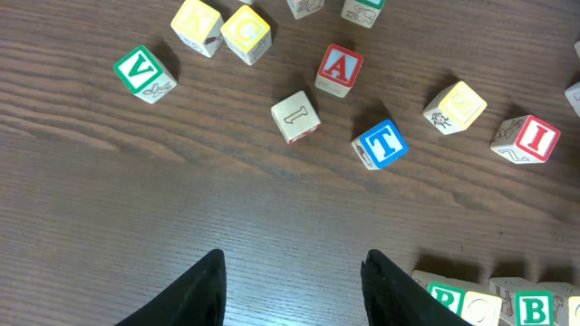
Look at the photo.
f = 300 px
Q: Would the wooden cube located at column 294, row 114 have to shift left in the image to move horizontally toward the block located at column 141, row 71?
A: yes
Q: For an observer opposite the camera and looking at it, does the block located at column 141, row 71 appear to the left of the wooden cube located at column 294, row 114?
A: no
